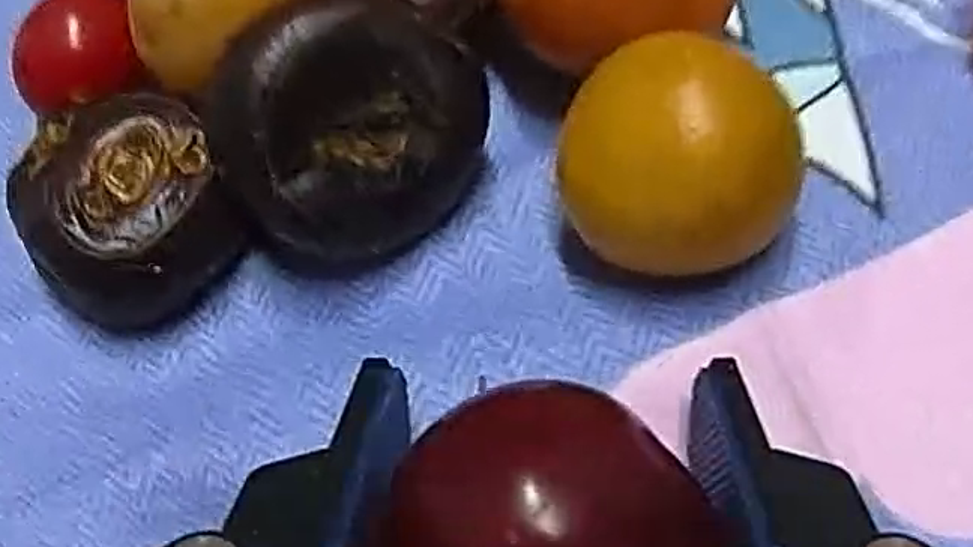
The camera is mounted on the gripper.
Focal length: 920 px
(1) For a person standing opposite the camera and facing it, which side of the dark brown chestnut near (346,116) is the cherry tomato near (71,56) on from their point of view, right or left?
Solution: right
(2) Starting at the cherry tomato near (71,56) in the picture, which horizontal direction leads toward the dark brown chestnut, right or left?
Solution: right
